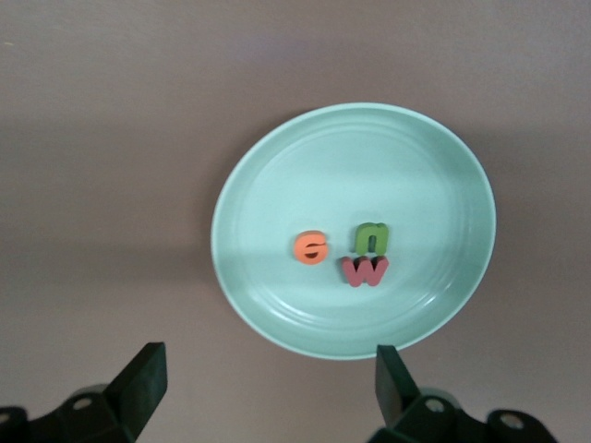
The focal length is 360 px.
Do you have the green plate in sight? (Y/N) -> Y
